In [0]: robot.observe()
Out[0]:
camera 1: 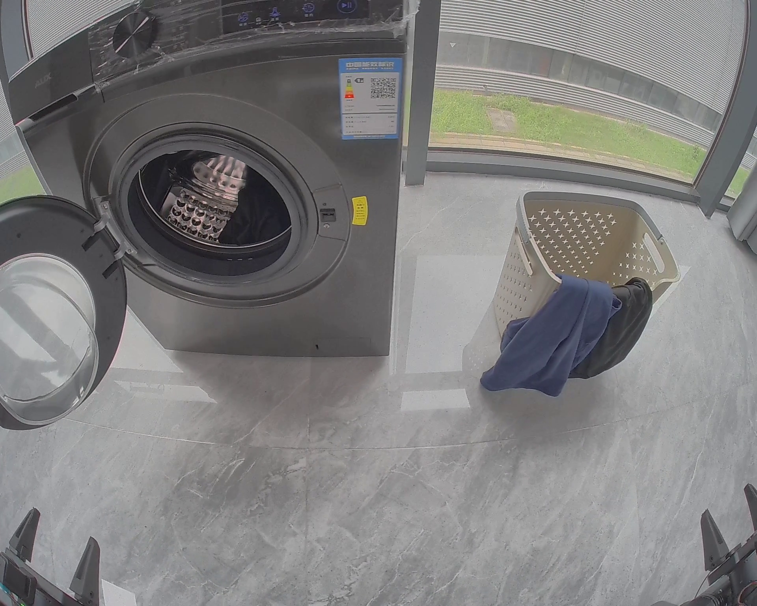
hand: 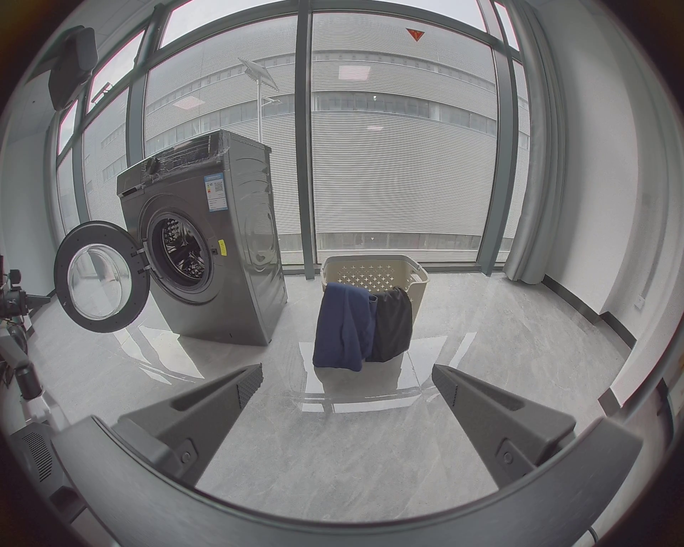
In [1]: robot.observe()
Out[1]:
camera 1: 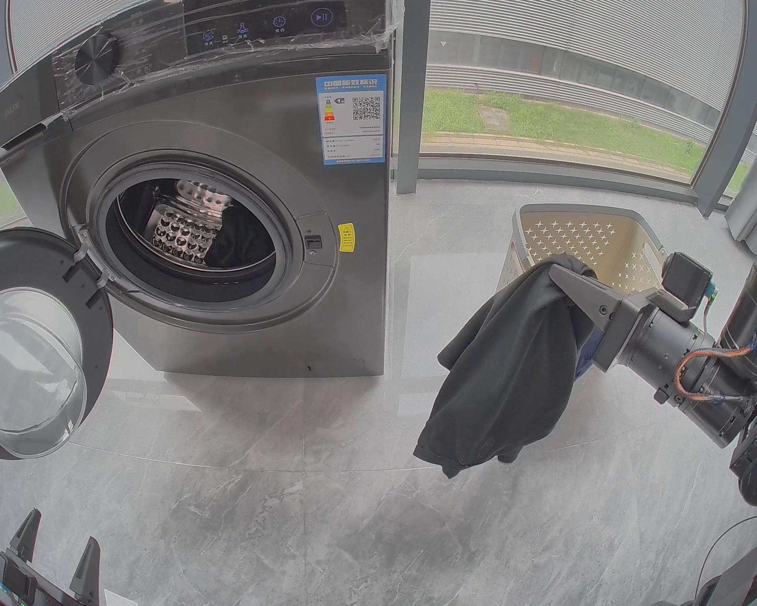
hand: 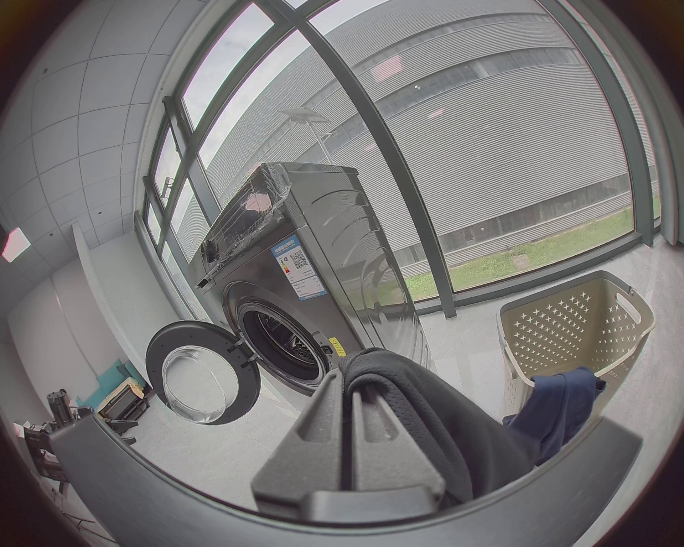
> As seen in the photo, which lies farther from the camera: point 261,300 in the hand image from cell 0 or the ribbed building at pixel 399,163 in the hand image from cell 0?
the ribbed building at pixel 399,163 in the hand image from cell 0
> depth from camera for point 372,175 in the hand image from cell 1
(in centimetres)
approximately 89.0 cm
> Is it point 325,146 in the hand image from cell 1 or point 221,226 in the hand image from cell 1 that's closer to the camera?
point 221,226 in the hand image from cell 1
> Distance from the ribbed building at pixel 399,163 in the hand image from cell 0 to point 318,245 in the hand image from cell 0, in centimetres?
approximately 83.5 cm
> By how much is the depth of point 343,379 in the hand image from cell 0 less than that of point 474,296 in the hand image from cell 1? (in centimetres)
24.8 cm
